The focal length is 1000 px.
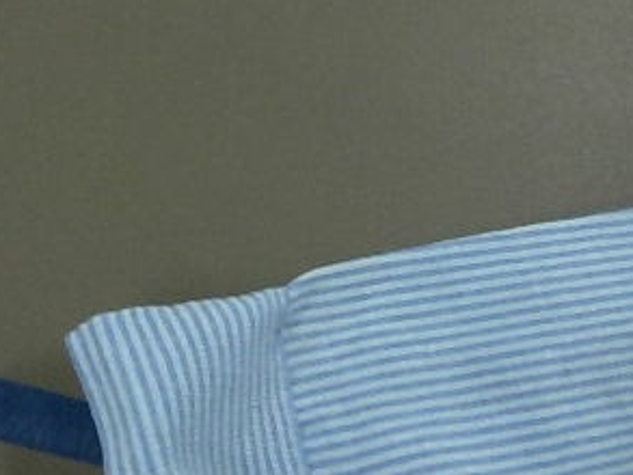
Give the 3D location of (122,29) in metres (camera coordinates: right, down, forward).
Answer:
(-0.038, -0.041, 0.194)

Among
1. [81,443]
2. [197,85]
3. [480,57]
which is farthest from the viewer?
[480,57]

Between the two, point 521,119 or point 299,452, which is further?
point 521,119

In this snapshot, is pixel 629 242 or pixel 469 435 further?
pixel 629 242

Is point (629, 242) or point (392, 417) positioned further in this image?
point (629, 242)

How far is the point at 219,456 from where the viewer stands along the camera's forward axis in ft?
0.559

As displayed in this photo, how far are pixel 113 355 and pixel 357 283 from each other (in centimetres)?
4.8

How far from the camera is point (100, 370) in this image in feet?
0.546

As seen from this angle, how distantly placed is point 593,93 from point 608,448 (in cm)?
7.5

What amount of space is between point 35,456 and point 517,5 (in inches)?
5.42

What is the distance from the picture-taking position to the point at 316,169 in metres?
0.198

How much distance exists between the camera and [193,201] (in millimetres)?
189

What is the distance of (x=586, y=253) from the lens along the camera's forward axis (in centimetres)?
20.6

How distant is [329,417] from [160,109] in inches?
2.60

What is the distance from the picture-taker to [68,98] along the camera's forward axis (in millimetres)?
187

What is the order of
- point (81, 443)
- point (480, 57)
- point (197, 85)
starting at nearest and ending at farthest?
point (81, 443)
point (197, 85)
point (480, 57)

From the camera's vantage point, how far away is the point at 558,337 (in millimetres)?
197

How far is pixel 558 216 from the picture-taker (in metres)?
0.212

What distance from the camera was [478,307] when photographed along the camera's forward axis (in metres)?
0.196

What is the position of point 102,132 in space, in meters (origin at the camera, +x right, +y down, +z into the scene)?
(-0.041, -0.020, 0.187)

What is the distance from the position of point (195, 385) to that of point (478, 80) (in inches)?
3.57

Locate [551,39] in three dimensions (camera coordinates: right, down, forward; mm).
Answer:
(51, -43, 223)
